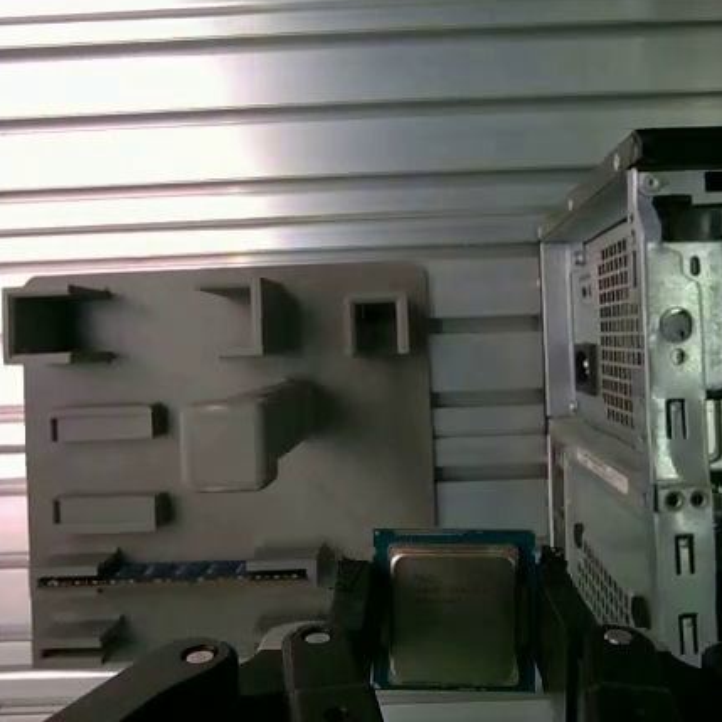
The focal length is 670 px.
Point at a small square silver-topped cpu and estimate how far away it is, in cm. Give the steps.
Location: (455, 637)
Edge pixels: (455, 544), (455, 685)
Span in pixels = 685 − 544 = 141 px
Physical span ≈ 3.2 cm
Depth = focal length × physical span / span in pixels = 670 × 3.2 / 141 = 15.2 cm
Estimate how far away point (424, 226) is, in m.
0.361
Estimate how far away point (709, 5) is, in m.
0.362
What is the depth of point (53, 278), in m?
0.357
